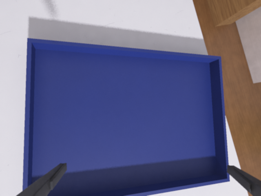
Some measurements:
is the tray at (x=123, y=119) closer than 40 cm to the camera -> yes
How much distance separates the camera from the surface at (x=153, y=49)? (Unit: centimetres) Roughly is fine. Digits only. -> 23
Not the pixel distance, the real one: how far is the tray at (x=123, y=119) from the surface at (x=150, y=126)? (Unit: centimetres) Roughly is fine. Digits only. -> 4
